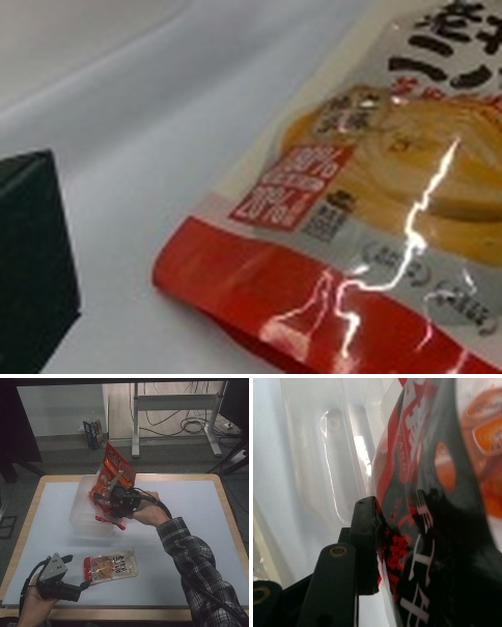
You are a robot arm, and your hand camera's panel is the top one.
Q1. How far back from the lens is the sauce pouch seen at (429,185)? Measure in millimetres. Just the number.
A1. 166

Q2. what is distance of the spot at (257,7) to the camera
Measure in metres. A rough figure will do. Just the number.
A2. 0.25

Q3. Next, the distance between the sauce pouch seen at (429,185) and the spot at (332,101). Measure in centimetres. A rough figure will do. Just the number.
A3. 5

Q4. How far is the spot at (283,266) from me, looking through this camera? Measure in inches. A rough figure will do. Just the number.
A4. 6

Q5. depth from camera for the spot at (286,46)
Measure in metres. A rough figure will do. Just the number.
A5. 0.24

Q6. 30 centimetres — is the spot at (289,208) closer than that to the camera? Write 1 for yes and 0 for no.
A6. 1

